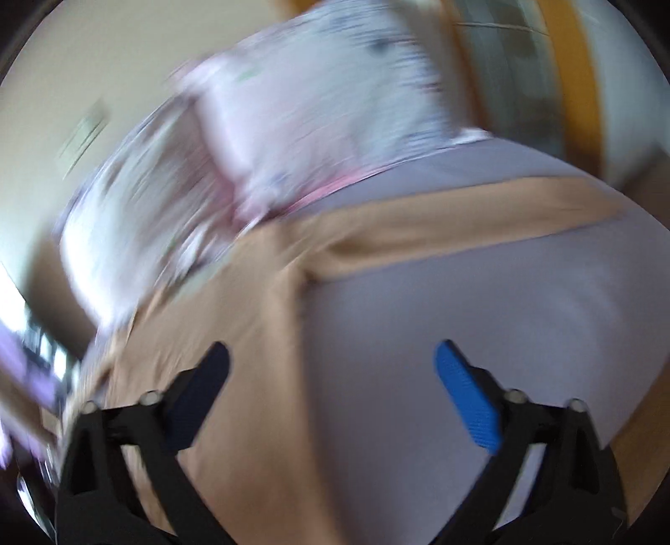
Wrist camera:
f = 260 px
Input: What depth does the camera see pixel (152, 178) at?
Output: roughly 39.3 cm
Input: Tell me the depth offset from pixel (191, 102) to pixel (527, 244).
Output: roughly -17.7 cm
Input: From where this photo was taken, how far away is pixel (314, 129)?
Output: roughly 43.9 cm
